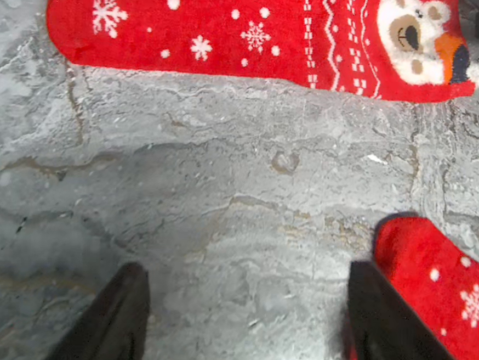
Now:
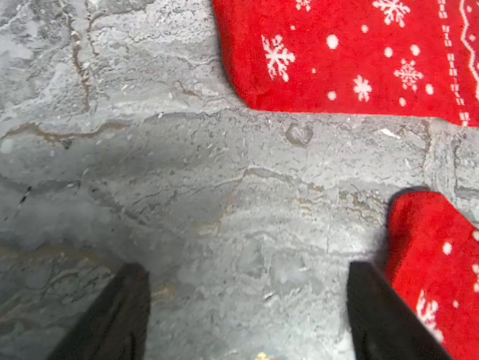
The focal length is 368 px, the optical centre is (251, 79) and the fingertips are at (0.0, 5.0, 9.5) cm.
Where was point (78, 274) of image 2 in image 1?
[68, 301]
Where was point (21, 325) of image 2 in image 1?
[14, 351]
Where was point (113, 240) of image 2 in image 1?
[102, 268]
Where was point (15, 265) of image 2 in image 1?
[9, 293]
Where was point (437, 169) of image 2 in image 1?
[425, 194]
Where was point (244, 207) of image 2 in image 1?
[230, 235]
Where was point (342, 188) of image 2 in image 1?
[328, 214]
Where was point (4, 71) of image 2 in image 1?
[4, 108]
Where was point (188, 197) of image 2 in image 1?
[175, 226]
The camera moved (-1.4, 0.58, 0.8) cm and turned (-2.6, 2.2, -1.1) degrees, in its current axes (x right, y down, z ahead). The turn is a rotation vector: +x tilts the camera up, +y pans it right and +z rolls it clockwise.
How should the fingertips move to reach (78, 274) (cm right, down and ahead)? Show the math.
Match in image 1: (68, 301)
Lens distortion: small
Corrected for the turn = (68, 301) rotated by (2.6, -2.2, 1.1) degrees = (51, 279)
Shift in x = 51 - 78 = -27 px
Pixels from centre = 51 - 251 = -200 px
Depth = (focal length * move right - pixels from centre * move ahead) / shift = (368 * (-1.4) - (-200) * 0.8) / (-27) = (-515.2 - (-160)) / (-27) = -355.2 / (-27) = 13.2 cm
Right of the camera ~ -6.2 cm
Down from the camera ~ 6.5 cm
Offset = (right, down, depth) - fingertips = (-6.2, 6.5, 13.2) - (0.0, 5.0, 9.5) = (-6.2, 1.5, 3.7) cm
Between the fingers? no
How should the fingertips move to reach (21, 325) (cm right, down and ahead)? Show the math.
Match in image 1: (14, 351)
Lens distortion: small
Corrected for the turn = (14, 351) rotated by (2.6, -2.2, 1.1) degrees = (-4, 328)
Shift in x = -4 - 21 = -25 px
Pixels from centre = -4 - 251 = -255 px
Depth = (focal length * move right - pixels from centre * move ahead) / shift = (368 * (-1.4) - (-255) * 0.8) / (-25) = (-515.2 - (-204)) / (-25) = -311.2 / (-25) = 12.4 cm
Right of the camera ~ -7.7 cm
Down from the camera ~ 7.8 cm
Offset = (right, down, depth) - fingertips = (-7.7, 7.8, 12.4) - (0.0, 5.0, 9.5) = (-7.7, 2.8, 2.9) cm
Between the fingers? no
